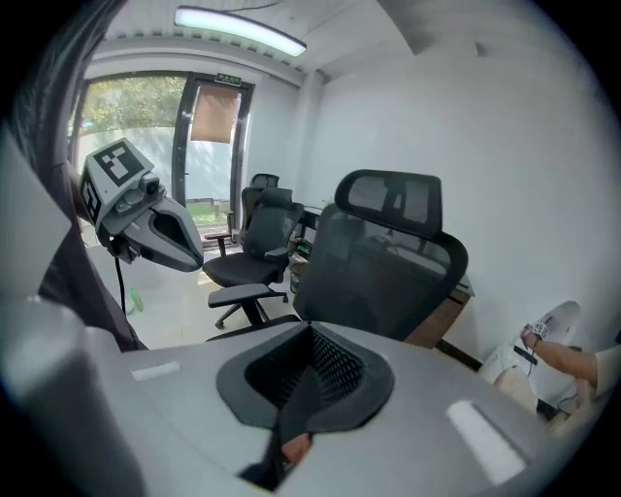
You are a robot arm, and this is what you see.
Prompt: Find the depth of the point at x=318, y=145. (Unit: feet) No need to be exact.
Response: 6 feet

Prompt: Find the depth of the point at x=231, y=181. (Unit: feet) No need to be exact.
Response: 6 feet

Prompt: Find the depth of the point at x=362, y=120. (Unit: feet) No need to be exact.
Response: 4 feet

